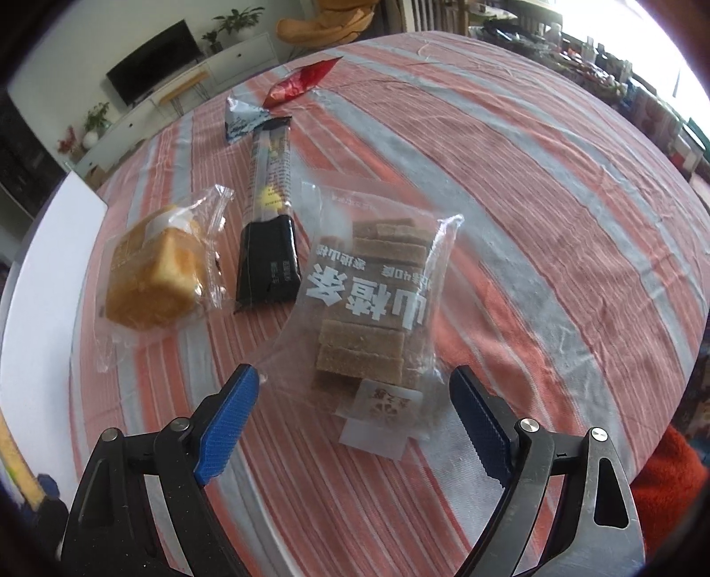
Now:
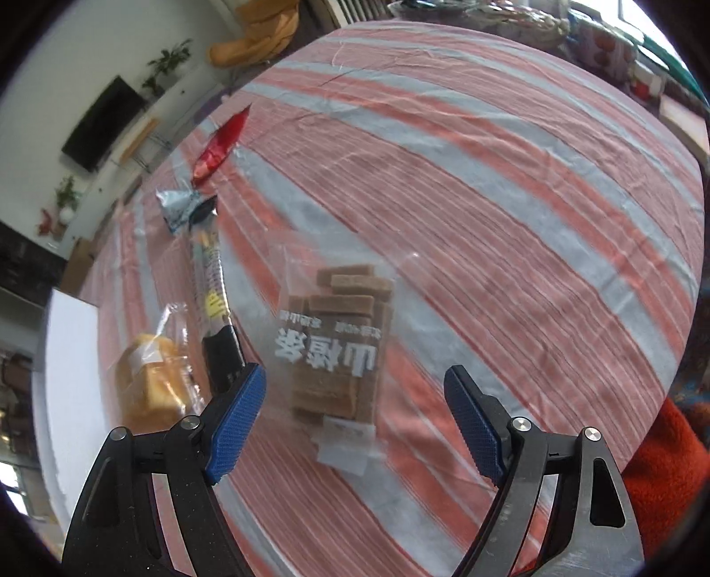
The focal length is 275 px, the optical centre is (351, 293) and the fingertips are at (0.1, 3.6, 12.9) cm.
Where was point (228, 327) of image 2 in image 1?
[284, 217]
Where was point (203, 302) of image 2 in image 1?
[258, 191]
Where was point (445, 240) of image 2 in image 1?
[524, 197]
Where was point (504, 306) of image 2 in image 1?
[573, 260]
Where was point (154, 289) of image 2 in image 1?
[188, 186]
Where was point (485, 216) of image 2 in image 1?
[556, 192]
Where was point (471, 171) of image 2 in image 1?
[544, 159]
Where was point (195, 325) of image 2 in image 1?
[241, 211]
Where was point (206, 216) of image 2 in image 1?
[279, 126]
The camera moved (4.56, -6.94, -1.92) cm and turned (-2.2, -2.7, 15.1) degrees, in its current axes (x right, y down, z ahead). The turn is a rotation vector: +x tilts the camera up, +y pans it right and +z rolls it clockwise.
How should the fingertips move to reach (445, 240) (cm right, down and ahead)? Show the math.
In image 1: (524, 197)
Lens distortion: too large to triangulate
Depth ~ 16.5 cm
Right of the camera ~ 5.9 cm
Down from the camera ~ -3.4 cm
Offset = (right, down, depth) - fingertips = (5.9, -3.4, 16.5) - (0.1, 3.6, 12.9) = (5.8, -7.0, 3.6) cm
Would closing now pinch that exact spot? no
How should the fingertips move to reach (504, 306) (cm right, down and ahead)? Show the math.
In image 1: (573, 260)
Lens distortion: too large to triangulate
Depth ~ 14.0 cm
Right of the camera ~ 8.8 cm
Down from the camera ~ 0.7 cm
Offset = (right, down, depth) - fingertips = (8.8, 0.7, 14.0) - (0.1, 3.6, 12.9) = (8.7, -2.9, 1.1) cm
Would closing now pinch that exact spot? no
